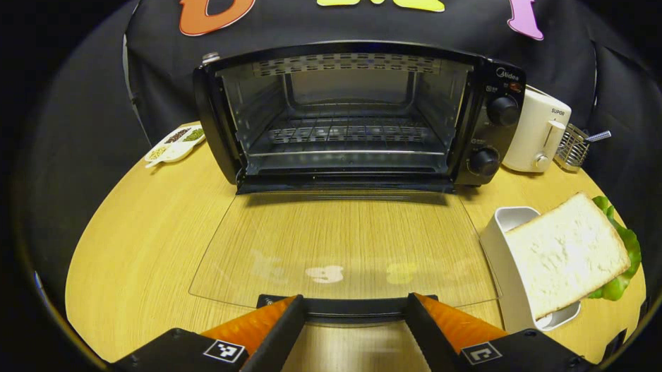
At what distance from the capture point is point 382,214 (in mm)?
246

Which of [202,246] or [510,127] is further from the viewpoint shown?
[202,246]

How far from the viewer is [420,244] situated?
209mm

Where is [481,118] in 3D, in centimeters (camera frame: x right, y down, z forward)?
(14.2, -7.9, 17.4)

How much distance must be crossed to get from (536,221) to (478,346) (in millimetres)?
187

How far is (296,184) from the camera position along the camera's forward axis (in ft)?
0.873

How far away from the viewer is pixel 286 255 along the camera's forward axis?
0.216m

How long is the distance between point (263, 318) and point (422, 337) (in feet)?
0.306

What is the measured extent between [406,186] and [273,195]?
16.8 cm

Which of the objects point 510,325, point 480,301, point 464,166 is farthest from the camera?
point 464,166

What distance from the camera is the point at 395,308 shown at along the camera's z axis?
136 millimetres

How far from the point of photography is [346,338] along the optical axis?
0.145 metres

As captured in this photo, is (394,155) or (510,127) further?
(394,155)

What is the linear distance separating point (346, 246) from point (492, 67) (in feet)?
0.800

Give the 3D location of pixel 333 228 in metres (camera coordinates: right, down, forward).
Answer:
(0.002, 0.051, 0.238)

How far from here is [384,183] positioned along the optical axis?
0.255 m

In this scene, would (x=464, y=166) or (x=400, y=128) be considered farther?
(x=400, y=128)

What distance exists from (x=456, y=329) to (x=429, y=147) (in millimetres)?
244

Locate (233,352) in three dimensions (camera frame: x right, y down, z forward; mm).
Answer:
(-44, 74, 61)

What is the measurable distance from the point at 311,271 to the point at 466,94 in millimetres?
243

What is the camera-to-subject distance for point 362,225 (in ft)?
0.777

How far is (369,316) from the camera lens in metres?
0.137

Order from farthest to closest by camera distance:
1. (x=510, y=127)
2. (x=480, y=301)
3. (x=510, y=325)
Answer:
(x=510, y=127), (x=480, y=301), (x=510, y=325)
